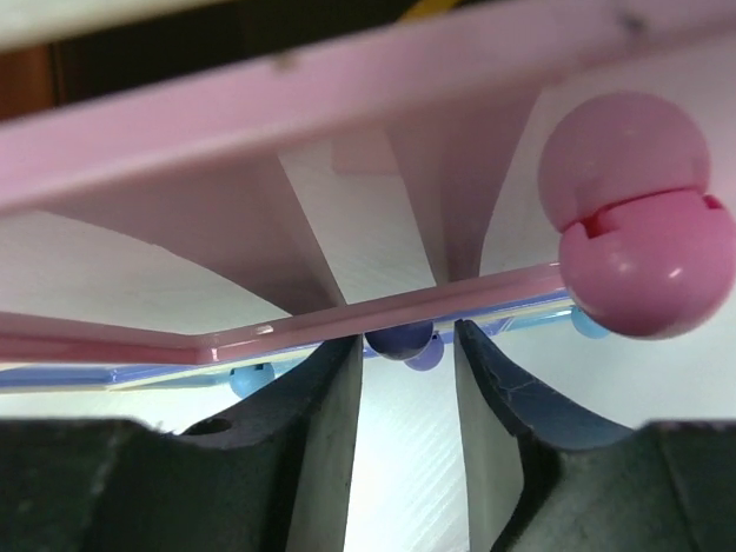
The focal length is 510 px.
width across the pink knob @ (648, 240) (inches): 0.7
